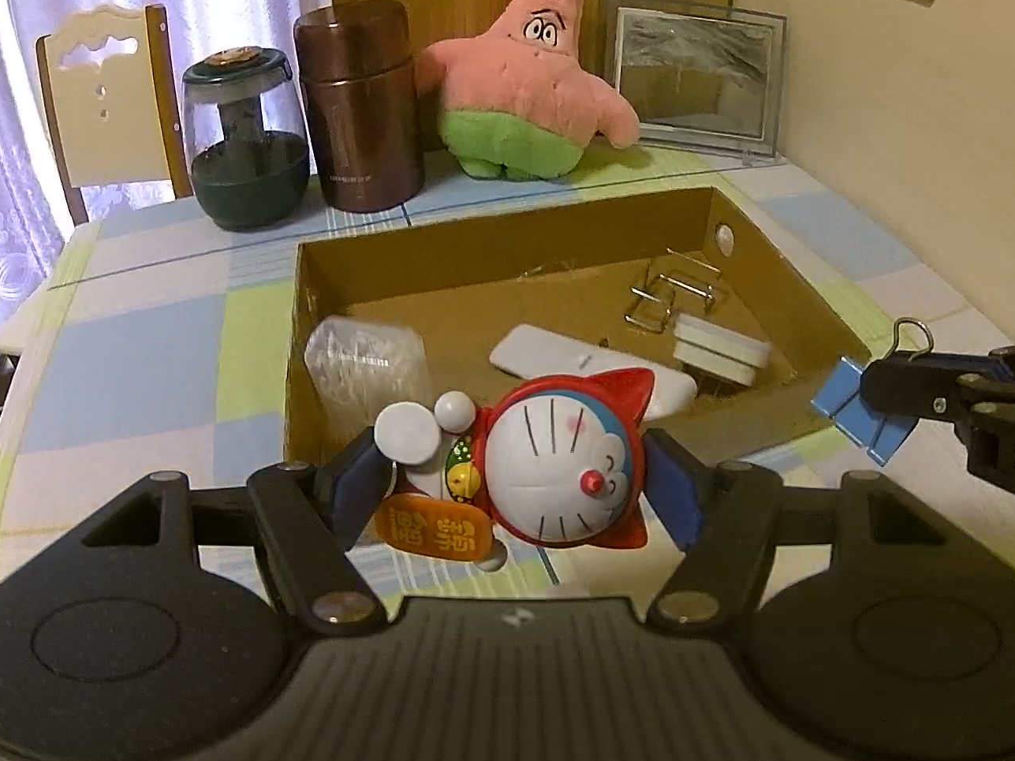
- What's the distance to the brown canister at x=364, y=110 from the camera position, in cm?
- 50.2 cm
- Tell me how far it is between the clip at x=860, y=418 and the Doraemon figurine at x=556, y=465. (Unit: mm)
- 137 mm
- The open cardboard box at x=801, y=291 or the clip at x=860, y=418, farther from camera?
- the open cardboard box
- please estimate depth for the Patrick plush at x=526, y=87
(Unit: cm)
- 52.0 cm
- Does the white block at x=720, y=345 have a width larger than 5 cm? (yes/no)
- no
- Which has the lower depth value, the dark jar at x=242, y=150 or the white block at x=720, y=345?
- the white block
